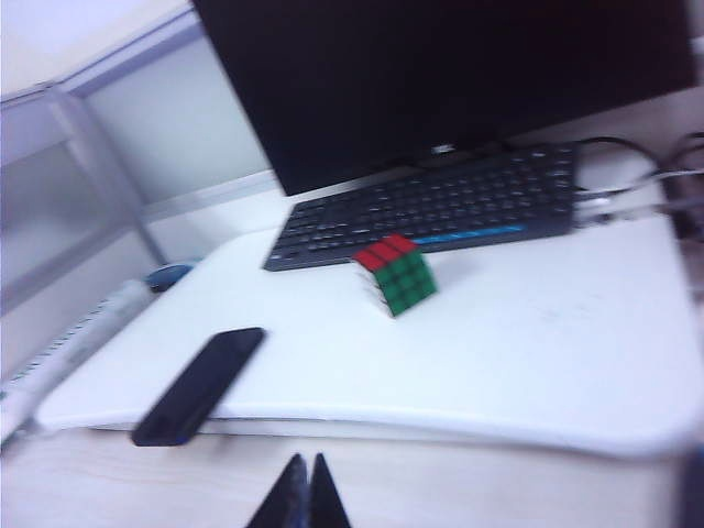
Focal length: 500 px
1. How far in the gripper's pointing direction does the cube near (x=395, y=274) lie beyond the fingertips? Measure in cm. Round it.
35 centimetres
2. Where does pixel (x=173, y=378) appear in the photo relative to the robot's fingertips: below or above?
above
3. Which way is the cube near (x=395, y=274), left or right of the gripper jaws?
right
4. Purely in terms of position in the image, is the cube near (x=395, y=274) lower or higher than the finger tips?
higher
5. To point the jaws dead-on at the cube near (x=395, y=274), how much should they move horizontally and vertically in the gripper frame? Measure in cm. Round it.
right by 4 centimetres, down by 18 centimetres
